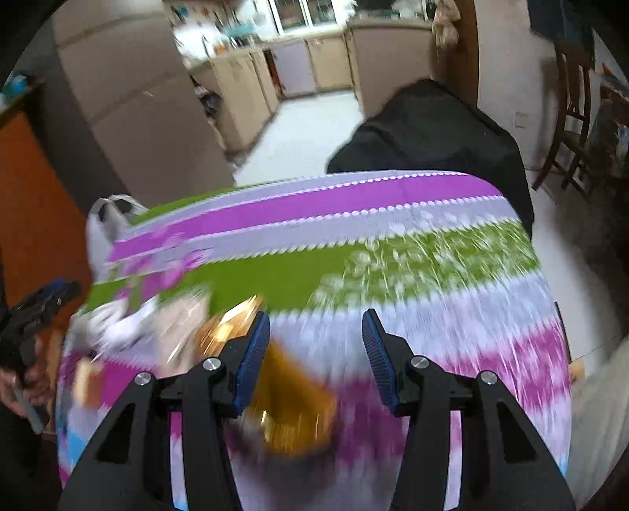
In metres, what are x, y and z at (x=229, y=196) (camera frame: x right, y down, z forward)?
(-0.116, -0.086, 0.298)

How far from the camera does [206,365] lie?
0.074m

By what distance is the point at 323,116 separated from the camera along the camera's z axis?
71.15 inches

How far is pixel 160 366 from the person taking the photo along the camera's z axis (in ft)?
0.486

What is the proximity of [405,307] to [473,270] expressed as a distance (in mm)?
69

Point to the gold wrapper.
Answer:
[291, 405]

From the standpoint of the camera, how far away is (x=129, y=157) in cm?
55.4

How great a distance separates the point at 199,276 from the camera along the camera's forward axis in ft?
0.726

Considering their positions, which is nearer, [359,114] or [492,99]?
[492,99]

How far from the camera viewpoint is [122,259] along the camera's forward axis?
28.2cm

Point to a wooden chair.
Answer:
(570, 98)

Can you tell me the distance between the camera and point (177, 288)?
0.720 ft

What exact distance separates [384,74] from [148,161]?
120.0 centimetres

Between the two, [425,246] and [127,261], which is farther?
[127,261]

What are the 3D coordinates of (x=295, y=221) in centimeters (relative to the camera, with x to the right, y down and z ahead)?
(-2.1, -4.0, 23.9)

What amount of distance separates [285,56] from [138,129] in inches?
89.12

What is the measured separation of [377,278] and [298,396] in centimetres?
10.7

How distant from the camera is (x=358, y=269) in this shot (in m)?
0.191

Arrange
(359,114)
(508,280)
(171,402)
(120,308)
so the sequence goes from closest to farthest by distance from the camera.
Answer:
(171,402)
(508,280)
(120,308)
(359,114)
